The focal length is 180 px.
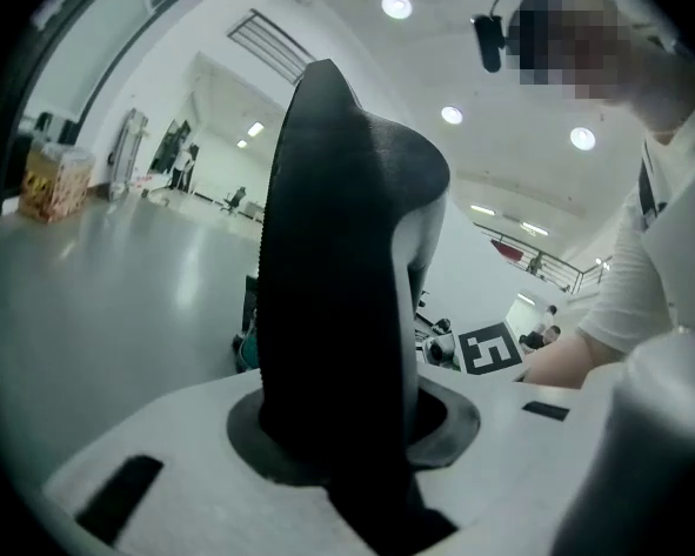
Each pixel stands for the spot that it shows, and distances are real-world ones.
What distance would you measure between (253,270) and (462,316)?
454.9 cm

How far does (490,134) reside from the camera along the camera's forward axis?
3.423 meters

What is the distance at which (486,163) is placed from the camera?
464.2cm

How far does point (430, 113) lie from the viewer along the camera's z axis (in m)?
3.851

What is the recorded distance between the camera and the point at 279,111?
2.629 m

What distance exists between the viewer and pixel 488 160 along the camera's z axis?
4.411 m

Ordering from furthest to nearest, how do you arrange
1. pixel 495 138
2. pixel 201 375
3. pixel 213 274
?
1. pixel 495 138
2. pixel 213 274
3. pixel 201 375

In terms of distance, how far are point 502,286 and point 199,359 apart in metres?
5.281

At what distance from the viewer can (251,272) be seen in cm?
192.1

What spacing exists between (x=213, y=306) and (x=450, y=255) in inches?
195.20

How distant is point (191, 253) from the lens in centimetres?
144.5

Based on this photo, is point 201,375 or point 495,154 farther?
point 495,154

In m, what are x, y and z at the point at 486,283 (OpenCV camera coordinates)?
(3.404, 0.173, 3.709)

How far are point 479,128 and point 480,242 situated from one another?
3.564 meters

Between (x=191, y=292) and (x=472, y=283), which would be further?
(x=472, y=283)

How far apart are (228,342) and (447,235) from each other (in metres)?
5.164

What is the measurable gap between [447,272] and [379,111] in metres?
4.669

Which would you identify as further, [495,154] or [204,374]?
[495,154]

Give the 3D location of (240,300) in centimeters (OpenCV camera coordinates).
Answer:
(-85.6, 18.5, 130.0)

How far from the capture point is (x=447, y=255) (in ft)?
14.276

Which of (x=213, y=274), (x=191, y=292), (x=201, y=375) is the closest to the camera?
(x=201, y=375)

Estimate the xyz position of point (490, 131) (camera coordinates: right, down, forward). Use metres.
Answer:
(4.162, -4.230, 3.314)

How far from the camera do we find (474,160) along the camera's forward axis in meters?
4.853
